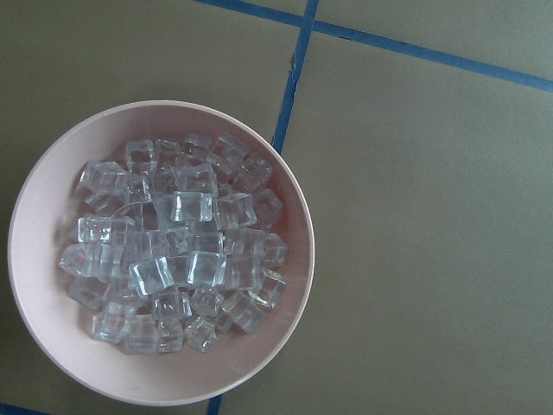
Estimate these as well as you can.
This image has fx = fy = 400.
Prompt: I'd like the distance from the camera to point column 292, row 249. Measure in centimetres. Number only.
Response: 31.3

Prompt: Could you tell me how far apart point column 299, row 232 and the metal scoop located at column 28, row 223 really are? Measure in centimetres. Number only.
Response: no metal scoop in this image

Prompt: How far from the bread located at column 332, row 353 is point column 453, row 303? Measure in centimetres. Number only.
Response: bread not found

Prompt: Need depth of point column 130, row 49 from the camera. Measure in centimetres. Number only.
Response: 36.0

